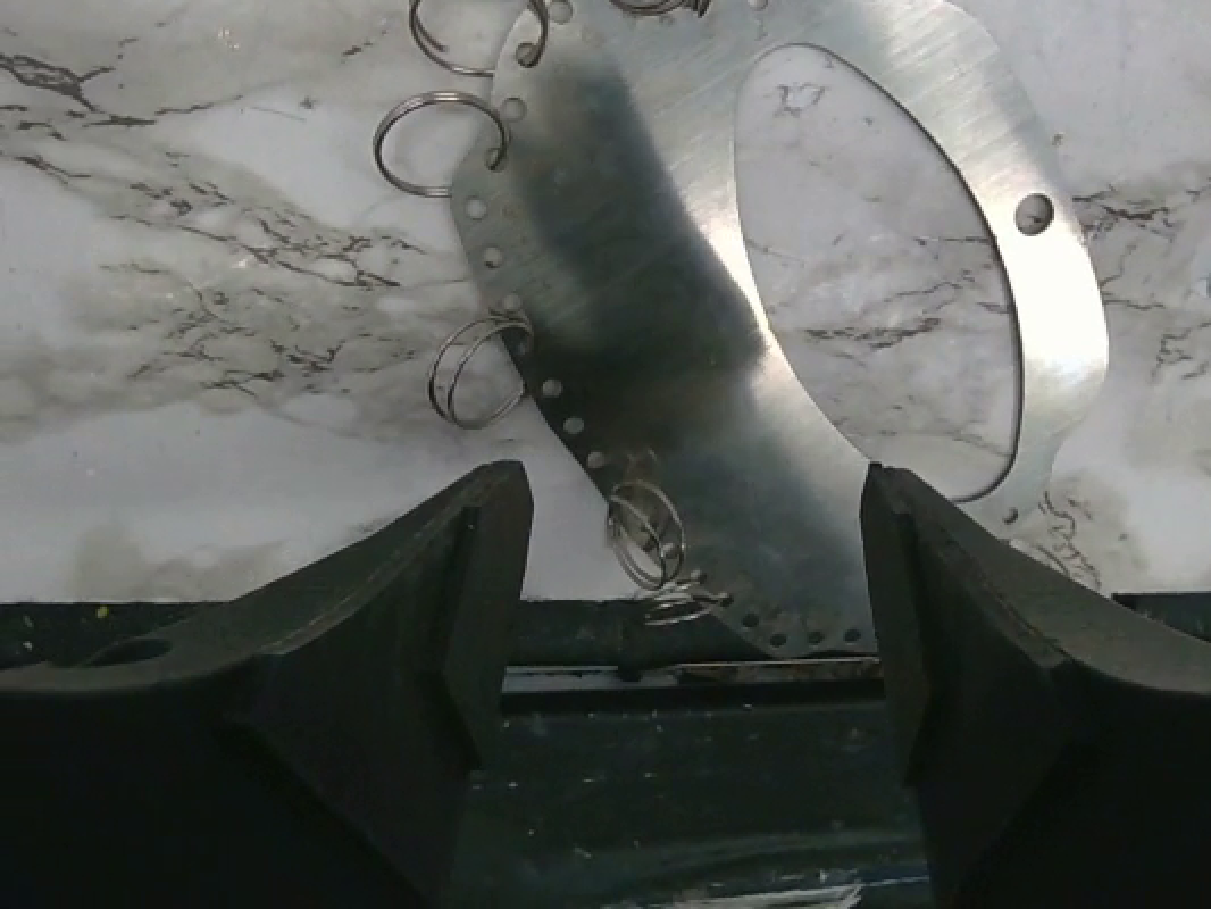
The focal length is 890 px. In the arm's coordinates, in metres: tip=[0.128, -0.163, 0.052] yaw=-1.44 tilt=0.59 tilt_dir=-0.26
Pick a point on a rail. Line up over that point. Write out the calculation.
Rail: pixel (682, 773)
Where the gripper would land: (652, 399)
Error right in the picture ≈ 0.005 m
Error up in the picture ≈ -0.105 m
Picture right, in the arm's axes = (cos(yaw), sin(yaw)) = (cos(-1.44), sin(-1.44)) = (0.130, -0.991)
Picture up, in the arm's axes = (-sin(yaw), cos(yaw)) = (0.991, 0.130)
Move = error right × picture right + error up × picture up = 0.005 × (0.130, -0.991) + (-0.105) × (0.991, 0.130) = (-0.103, -0.019) m
New position = tip + move = (0.128, -0.163) + (-0.103, -0.019) = (0.025, -0.182) m
Distance to move = √((-0.103)² + (-0.019)²) = 0.105 m
Already lined up (within 0.02 m)? 0.105 ≥ 0.02, so no
